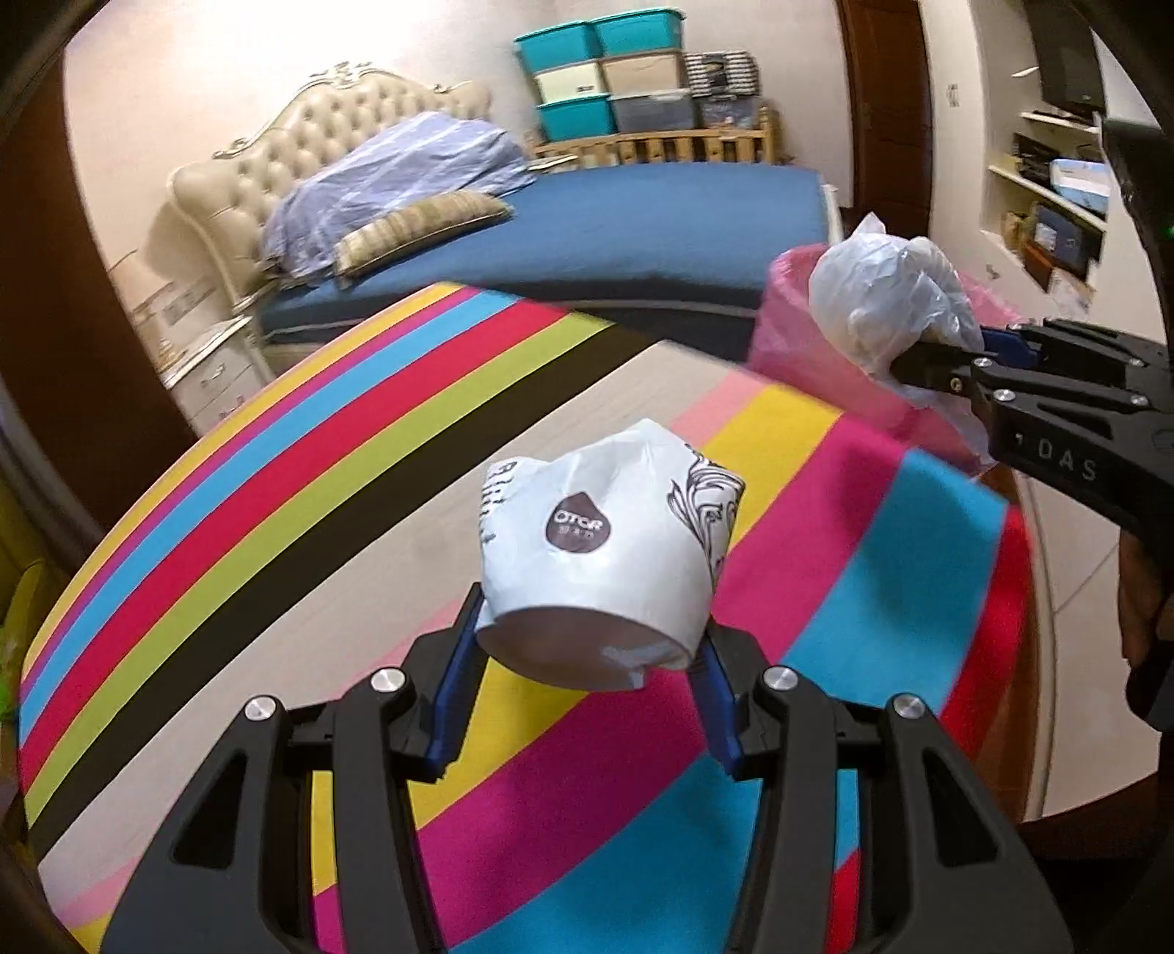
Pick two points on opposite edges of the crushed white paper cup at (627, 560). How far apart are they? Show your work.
Real size ≈ 5.1 cm
Opposite edges: (480, 519), (716, 585)
Size in the image = √((716 - 480)² + (585 - 519)²) = 245 px
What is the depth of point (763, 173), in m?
1.373
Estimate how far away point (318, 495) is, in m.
0.237
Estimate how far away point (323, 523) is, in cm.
21.9
